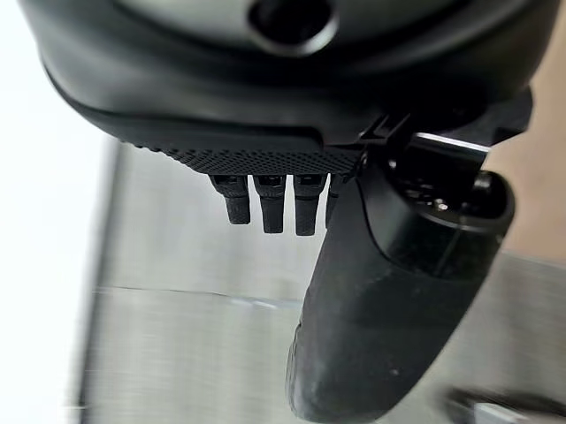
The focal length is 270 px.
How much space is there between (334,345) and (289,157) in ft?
0.184

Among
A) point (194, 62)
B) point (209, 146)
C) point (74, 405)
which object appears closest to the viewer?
point (194, 62)

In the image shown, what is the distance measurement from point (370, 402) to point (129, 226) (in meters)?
0.744

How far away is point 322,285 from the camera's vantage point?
0.260 ft

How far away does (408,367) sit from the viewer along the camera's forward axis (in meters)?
0.076

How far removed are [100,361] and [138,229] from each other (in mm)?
309

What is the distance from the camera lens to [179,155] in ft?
0.250

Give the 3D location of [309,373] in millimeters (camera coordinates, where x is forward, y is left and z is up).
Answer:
(89, -5, -50)

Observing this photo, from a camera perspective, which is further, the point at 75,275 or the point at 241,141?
the point at 75,275

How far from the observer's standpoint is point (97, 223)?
0.656m

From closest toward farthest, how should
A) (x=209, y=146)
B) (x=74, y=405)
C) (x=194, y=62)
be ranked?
(x=194, y=62), (x=209, y=146), (x=74, y=405)

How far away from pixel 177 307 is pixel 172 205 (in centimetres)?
24.7

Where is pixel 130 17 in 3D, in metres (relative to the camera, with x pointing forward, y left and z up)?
(0.041, 0.026, 0.032)

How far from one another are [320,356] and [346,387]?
0.042 feet

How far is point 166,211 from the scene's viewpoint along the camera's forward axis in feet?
2.179

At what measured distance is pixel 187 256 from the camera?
24.27 inches

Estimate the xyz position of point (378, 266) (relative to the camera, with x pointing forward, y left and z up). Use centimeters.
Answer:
(6.1, -1.9, -1.0)

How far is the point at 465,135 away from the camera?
5.7cm

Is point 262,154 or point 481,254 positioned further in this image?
point 262,154

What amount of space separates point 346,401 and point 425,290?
0.052m

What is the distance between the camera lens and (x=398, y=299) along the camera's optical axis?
2.48 inches

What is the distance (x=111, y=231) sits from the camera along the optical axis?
2.194 ft
